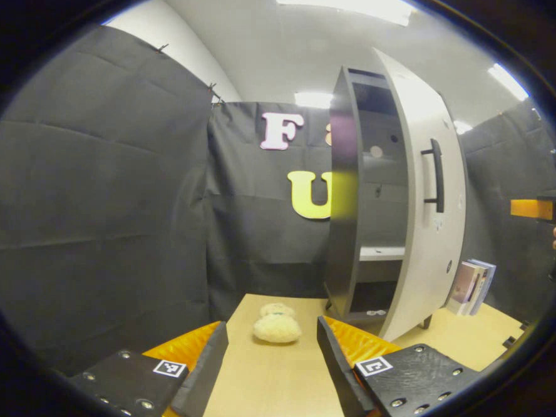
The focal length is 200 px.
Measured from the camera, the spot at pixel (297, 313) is 670mm away.
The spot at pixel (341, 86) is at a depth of 552mm.
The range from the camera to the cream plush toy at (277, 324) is 489mm.
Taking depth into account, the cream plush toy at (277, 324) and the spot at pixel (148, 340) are 618mm apart.
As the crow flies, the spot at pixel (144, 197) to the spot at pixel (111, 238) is 247mm.
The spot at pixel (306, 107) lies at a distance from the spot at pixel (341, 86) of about 923mm.
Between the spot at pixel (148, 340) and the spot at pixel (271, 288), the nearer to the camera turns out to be the spot at pixel (148, 340).
